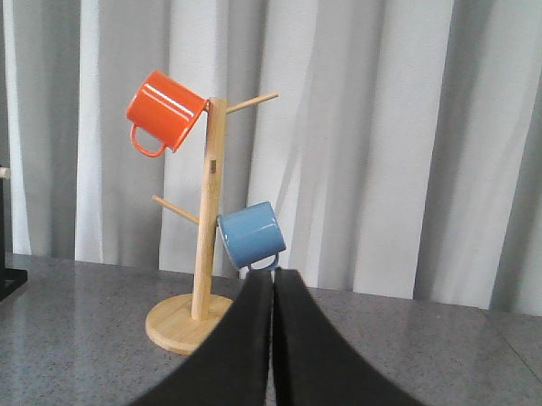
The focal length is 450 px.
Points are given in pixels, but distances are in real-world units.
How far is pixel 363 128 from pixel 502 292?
1.169ft

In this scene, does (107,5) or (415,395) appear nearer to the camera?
(415,395)

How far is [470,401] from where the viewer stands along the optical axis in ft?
1.64

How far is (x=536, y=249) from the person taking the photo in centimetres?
70.8

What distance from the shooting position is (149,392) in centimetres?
6.3

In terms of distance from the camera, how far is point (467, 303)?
724 mm

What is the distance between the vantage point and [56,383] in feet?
1.51

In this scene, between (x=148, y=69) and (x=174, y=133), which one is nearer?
(x=174, y=133)

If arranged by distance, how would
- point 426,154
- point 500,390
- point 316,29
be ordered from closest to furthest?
point 500,390, point 316,29, point 426,154

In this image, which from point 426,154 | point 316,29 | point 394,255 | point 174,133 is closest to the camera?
point 174,133

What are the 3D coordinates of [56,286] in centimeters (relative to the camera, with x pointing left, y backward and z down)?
(30.4, -64.6, 11.8)

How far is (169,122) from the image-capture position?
1.568 feet

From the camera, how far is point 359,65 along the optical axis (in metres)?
0.65

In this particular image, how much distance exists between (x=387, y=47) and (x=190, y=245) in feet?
1.37

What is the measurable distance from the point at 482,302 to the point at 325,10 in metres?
0.51

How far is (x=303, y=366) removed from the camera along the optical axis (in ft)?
0.23

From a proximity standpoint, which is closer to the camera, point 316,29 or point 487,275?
point 316,29

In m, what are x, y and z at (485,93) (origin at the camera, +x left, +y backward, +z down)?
(-0.300, -0.632, -0.153)

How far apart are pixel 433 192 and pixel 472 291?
0.559ft

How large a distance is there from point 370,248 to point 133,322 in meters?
0.36

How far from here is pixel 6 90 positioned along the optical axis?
648mm

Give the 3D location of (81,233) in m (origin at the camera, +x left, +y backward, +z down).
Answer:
(0.304, -0.727, 0.049)

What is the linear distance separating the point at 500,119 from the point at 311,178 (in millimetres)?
276
